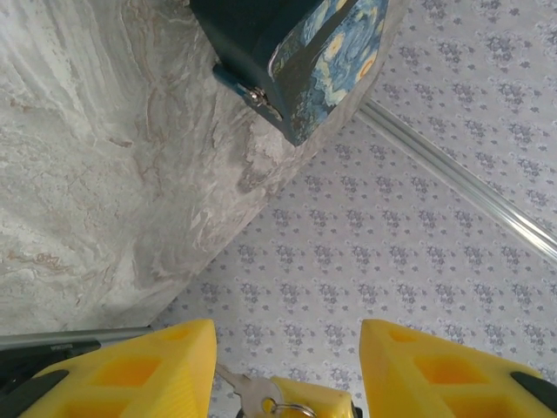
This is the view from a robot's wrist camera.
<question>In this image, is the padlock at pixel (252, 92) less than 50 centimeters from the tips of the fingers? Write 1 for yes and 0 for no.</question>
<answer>1</answer>
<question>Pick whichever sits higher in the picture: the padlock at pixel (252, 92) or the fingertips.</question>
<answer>the padlock at pixel (252, 92)</answer>
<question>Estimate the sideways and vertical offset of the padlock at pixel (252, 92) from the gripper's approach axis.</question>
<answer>left 2.9 centimeters; up 3.7 centimeters</answer>
